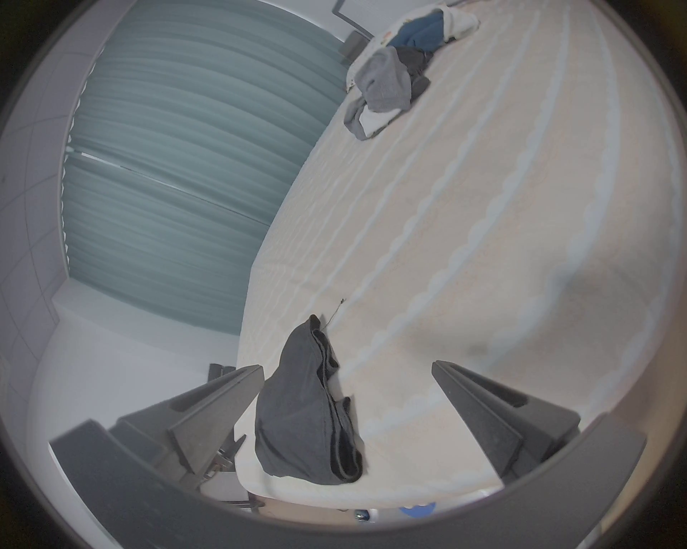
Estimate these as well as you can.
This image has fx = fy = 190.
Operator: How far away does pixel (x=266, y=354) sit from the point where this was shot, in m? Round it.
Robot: 0.47 m
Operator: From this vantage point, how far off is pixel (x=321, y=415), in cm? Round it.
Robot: 20 cm
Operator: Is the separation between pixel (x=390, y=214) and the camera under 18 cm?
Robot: no
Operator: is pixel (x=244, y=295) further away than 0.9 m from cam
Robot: yes
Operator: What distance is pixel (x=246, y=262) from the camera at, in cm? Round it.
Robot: 174 cm
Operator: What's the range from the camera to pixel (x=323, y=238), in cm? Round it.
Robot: 40 cm
